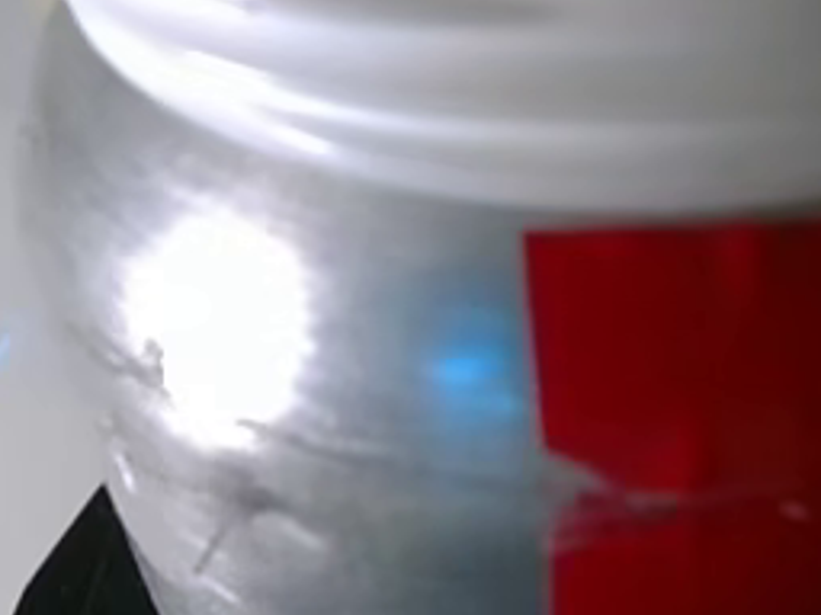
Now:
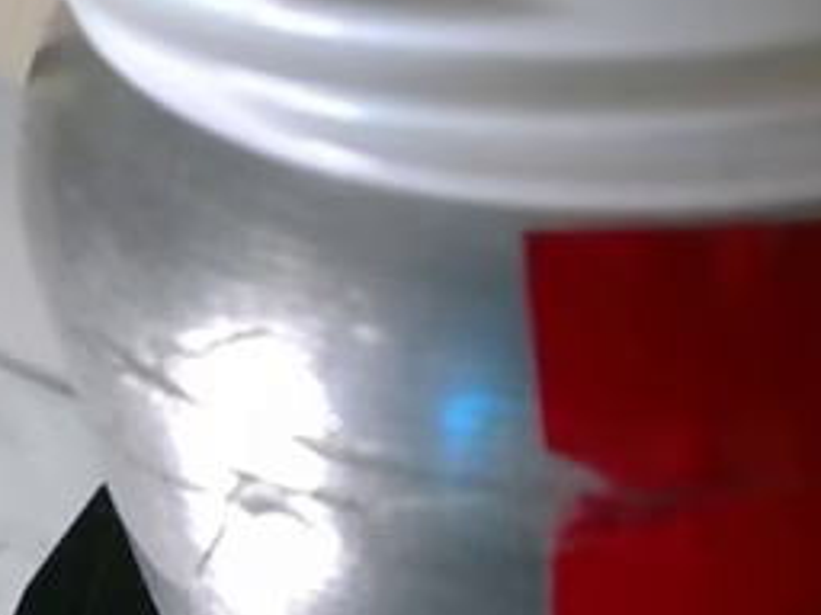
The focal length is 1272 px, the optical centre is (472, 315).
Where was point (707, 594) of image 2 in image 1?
on the gripper
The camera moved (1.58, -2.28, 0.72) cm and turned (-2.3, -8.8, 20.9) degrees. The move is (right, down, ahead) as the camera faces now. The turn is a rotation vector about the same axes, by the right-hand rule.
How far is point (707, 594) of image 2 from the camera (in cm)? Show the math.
In image 1: it moves with the camera, so can't triangulate
Estimated depth ≈ 6.0 cm
